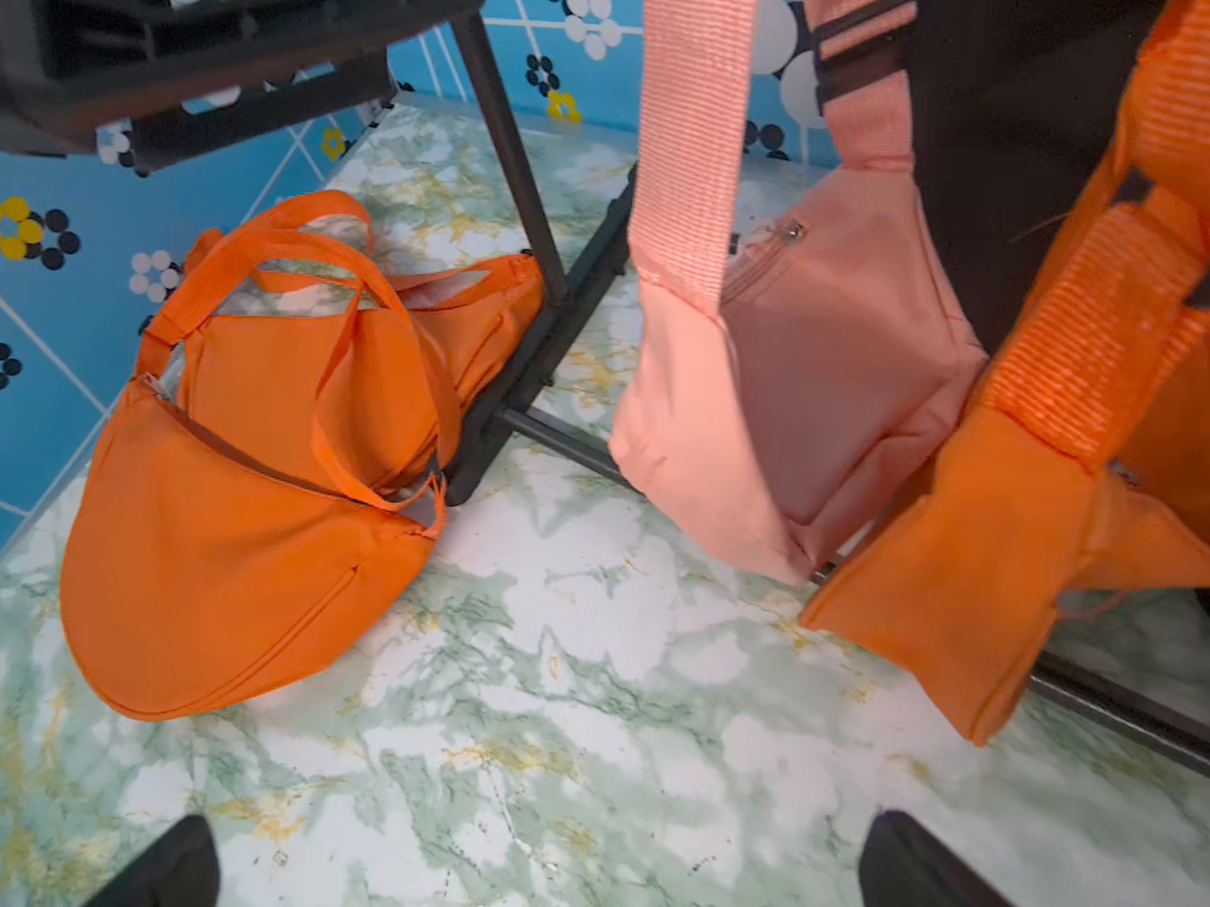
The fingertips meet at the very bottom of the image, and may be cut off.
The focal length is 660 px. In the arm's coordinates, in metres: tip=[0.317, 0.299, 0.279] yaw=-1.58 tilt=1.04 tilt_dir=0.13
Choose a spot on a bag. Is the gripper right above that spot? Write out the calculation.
Bag: pixel (1074, 419)
Where the gripper would land: (649, 901)
Gap right in the picture ≈ 0.133 m
Gap up in the picture ≈ 0.098 m
Picture right, in the arm's axes = (cos(yaw), sin(yaw)) = (cos(-1.58), sin(-1.58)) = (-0.009, -1.000)
Picture up, in the arm's axes = (-sin(yaw), cos(yaw)) = (1.000, -0.009)
Move = gap right * picture right + gap up * picture up = 0.133 * (-0.009, -1.000) + 0.098 * (1.000, -0.009) = (0.097, -0.134) m
Goal = tip + move = (0.317, 0.299) + (0.097, -0.134) = (0.414, 0.165) m
Length of the move = sqrt(0.097^2 + (-0.134)^2) = 0.165 m
Lined up (within 0.02 m)? 0.165 >= 0.02, so no
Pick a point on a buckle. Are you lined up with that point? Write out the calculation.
Buckle: pixel (871, 61)
Where the gripper would land: (649, 901)
Gap right in the picture ≈ 0.141 m
Gap up in the picture ≈ 0.310 m
Picture right, in the arm's axes = (cos(yaw), sin(yaw)) = (cos(-1.58), sin(-1.58)) = (-0.009, -1.000)
Picture up, in the arm's axes = (-sin(yaw), cos(yaw)) = (1.000, -0.009)
Move = gap right * picture right + gap up * picture up = 0.141 * (-0.009, -1.000) + 0.310 * (1.000, -0.009) = (0.309, -0.144) m
Goal = tip + move = (0.317, 0.299) + (0.309, -0.144) = (0.626, 0.155) m
Length of the move = sqrt(0.309^2 + (-0.144)^2) = 0.341 m
Lined up (within 0.02 m)? 0.341 >= 0.02, so no
